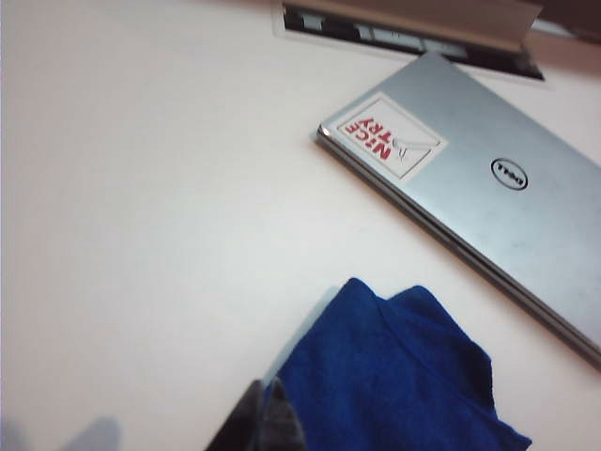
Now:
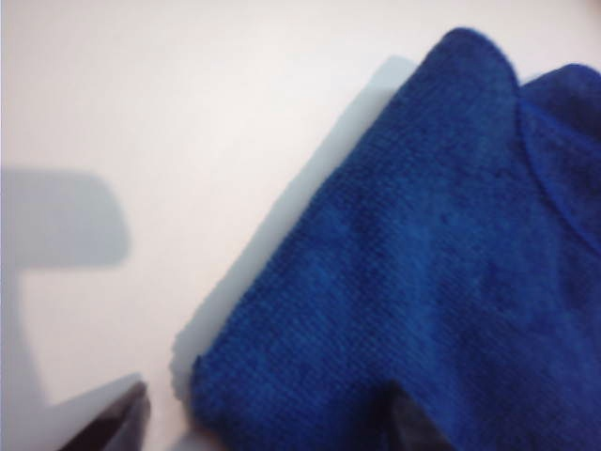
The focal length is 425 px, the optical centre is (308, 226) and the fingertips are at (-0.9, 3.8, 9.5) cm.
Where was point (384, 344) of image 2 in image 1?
[324, 407]
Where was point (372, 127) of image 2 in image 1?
[317, 318]
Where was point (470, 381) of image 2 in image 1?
[368, 431]
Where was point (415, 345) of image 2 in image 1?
[340, 411]
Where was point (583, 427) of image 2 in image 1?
out of view
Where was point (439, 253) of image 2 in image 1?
[350, 370]
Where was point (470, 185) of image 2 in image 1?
[363, 340]
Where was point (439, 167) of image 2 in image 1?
[345, 333]
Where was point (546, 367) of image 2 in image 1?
[405, 425]
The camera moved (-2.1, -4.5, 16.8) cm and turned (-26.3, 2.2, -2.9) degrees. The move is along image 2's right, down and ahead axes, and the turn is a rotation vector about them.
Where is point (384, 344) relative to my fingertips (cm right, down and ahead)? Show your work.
Match in image 1: (324, 407)
Lens distortion: small
With the camera's turn undone = (324, 407) rotated by (26.3, -2.2, 2.9) degrees = (303, 202)
Disparity in y = 202 - 344 = -142 px
Pixels from centre = 202 - 226 = -24 px
Depth = (focal length × move down - pixels from centre × move ahead) / disparity = (425 × (-4.5) - (-24) × 16.8) / (-142) = (-1912.5 - (-403.2)) / (-142) = -1509.3 / (-142) = 10.6 cm
Right of the camera = (x - centre x) × depth / focal length = (384 - 308) × 10.6 / 425 = 1.9 cm
Down from the camera = (y - centre y) × depth / focal length = (344 - 226) × 10.6 / 425 = 2.9 cm
From the fingertips = (right, down, depth) - fingertips = (1.9, 2.9, 10.6) - (-0.9, 3.8, 9.5) = (2.8, -0.9, 1.1) cm
If I closed now, would that point be between the fingertips? maybe
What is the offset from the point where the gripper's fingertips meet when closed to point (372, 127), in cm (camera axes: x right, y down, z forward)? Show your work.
Match in image 1: (317, 318)
Lens distortion: small
With the camera's turn undone = (317, 318) rotated by (26.3, -2.2, 2.9) degrees = (301, 119)
Disparity in x = 301 - 372 = -71 px
Pixels from centre = 301 - 308 = -7 px
Depth = (focal length × move right - pixels from centre × move ahead) / disparity = (425 × (-2.1) - (-7) × 16.8) / (-71) = (-892.5 - (-117.6)) / (-71) = -774.9 / (-71) = 10.9 cm
Right of the camera = (x - centre x) × depth / focal length = (372 - 308) × 10.9 / 425 = 1.6 cm
Down from the camera = (y - centre y) × depth / focal length = (127 - 226) × 10.9 / 425 = -2.5 cm
From the fingertips = (right, down, depth) - fingertips = (1.6, -2.5, 10.9) - (-0.9, 3.8, 9.5) = (2.5, -6.3, 1.4) cm
If I closed now, would that point be between the fingertips? no
